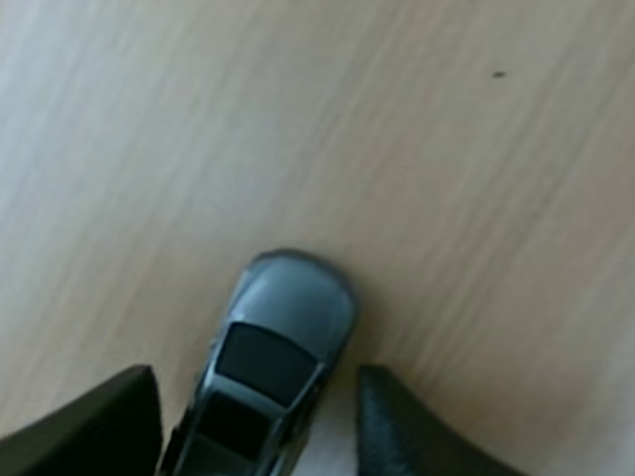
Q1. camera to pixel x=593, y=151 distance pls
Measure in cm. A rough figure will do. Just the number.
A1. 9

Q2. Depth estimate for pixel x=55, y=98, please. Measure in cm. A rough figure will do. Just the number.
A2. 11

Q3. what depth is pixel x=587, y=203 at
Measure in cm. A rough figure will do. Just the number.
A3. 9

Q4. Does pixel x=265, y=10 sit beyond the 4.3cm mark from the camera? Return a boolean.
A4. True

